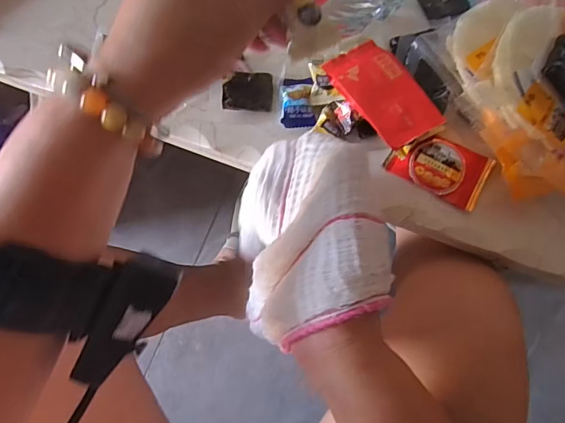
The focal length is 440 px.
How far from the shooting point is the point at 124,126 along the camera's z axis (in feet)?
0.647

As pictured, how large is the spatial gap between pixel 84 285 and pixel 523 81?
0.299 meters

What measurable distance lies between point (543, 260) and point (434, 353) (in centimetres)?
12.1

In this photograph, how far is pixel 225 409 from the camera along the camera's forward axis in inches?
30.33

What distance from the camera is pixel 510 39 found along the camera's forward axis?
11.55 inches

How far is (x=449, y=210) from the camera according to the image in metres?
0.343

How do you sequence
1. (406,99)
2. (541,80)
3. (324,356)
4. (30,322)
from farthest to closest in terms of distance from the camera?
1. (406,99)
2. (541,80)
3. (324,356)
4. (30,322)

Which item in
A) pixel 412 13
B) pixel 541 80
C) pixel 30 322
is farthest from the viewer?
pixel 412 13

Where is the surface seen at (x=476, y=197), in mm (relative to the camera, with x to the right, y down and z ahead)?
(158, -12, 342)

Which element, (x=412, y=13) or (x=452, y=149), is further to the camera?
(x=412, y=13)

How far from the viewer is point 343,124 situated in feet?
1.163

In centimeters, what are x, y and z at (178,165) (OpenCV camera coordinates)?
(-21.4, -10.0, 95.1)

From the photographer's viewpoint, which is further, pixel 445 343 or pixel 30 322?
pixel 445 343

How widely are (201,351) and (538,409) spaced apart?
58.1cm

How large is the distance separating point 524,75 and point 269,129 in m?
0.199

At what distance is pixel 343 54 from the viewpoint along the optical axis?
369mm

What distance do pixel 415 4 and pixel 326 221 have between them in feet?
0.877

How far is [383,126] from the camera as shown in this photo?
1.087ft

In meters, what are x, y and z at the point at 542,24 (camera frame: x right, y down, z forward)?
(0.187, -0.135, 0.294)

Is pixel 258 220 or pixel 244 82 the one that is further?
pixel 244 82

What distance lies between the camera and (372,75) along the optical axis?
1.139ft

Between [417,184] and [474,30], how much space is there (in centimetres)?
12.4

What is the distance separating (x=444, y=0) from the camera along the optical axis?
0.385 metres
